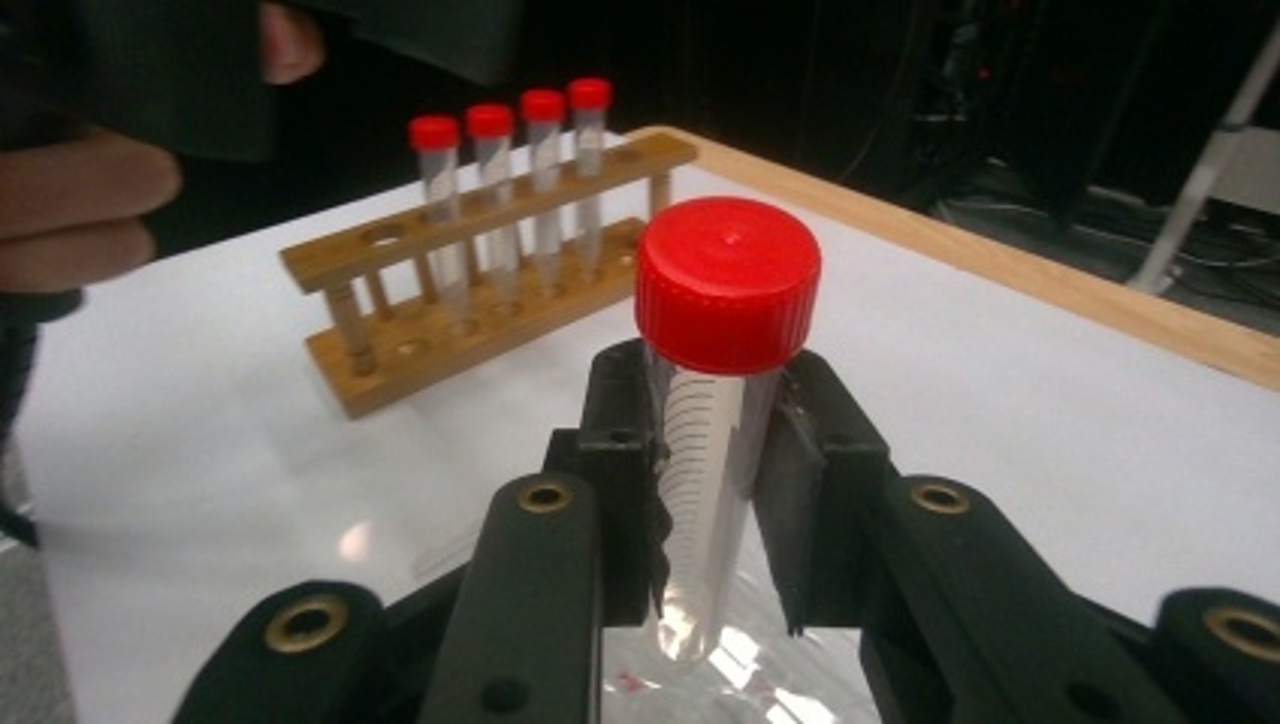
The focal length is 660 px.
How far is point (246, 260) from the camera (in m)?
0.473
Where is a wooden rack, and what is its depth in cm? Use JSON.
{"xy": [387, 351], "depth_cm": 36.3}
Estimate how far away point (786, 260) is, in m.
0.060
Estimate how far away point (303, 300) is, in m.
0.430
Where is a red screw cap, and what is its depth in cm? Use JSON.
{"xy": [732, 260], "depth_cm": 6.0}
